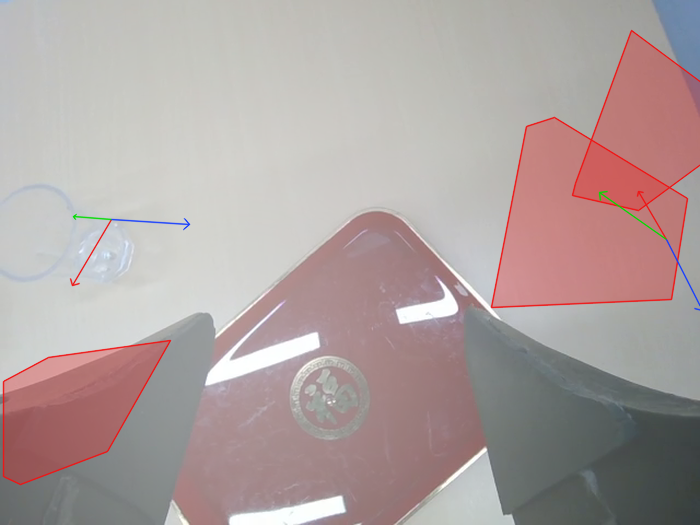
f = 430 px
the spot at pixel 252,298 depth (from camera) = 315 mm.
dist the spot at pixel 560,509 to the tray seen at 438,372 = 208 mm.
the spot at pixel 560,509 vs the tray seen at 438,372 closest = The spot at pixel 560,509.
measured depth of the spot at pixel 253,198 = 329 mm.
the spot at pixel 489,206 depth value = 305 mm.
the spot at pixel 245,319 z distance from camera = 304 mm.
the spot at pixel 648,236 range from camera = 288 mm.
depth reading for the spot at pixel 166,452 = 111 mm.
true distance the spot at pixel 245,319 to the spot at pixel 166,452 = 195 mm.
